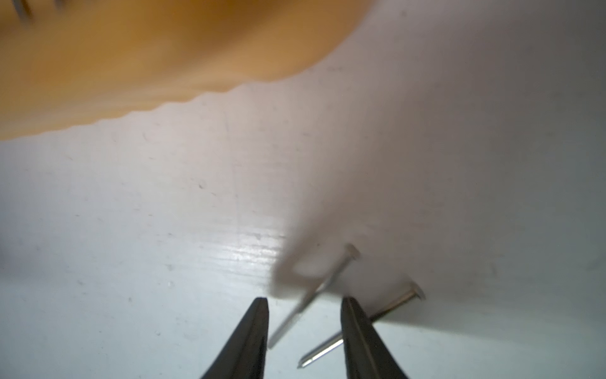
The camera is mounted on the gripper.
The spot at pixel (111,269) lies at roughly 11.9 cm from the camera.
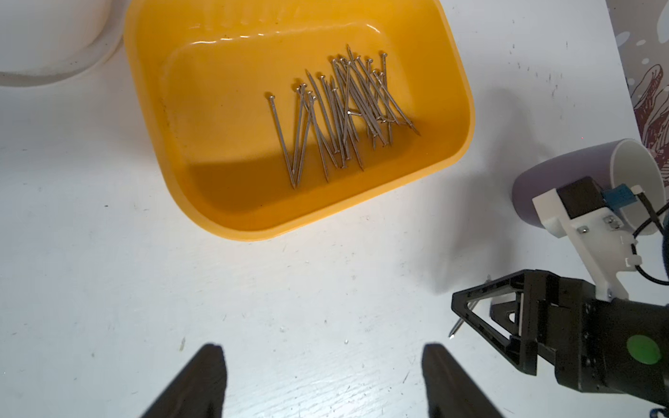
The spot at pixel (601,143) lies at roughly 46.0 cm from the camera.
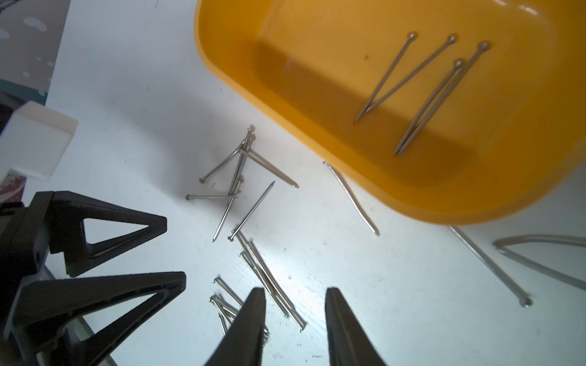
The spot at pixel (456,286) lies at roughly 15.1 cm from the camera.
